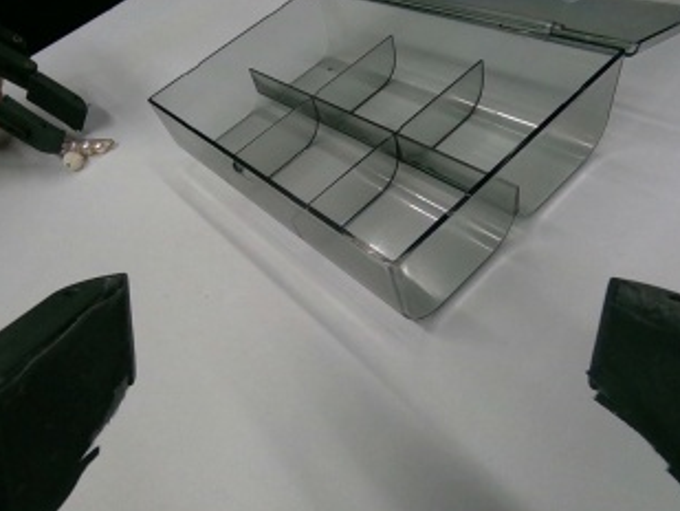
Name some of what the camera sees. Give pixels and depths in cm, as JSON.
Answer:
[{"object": "brooch", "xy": [86, 150], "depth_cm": 31.5}]

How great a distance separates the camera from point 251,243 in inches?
9.04

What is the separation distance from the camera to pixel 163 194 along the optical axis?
27.1cm

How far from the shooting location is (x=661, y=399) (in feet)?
0.25

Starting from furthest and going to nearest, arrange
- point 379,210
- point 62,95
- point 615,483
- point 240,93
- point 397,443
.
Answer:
1. point 62,95
2. point 240,93
3. point 379,210
4. point 397,443
5. point 615,483

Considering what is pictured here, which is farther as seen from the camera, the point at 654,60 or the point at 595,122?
the point at 654,60

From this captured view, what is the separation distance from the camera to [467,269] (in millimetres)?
183

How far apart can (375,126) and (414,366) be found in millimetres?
109

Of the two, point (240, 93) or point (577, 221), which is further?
point (240, 93)

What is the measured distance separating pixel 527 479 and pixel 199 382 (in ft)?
0.40

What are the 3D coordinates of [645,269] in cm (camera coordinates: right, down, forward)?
(10.7, 0.5, 17.3)

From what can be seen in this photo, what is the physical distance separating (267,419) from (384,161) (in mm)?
128

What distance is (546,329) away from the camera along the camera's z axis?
0.17 meters

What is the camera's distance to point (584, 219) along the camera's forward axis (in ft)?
0.63

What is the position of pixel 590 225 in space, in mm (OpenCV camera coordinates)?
(96, -11, 190)

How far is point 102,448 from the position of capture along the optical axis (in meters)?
0.18

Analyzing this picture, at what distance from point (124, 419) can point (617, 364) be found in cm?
17.8

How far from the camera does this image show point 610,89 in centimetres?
18.3
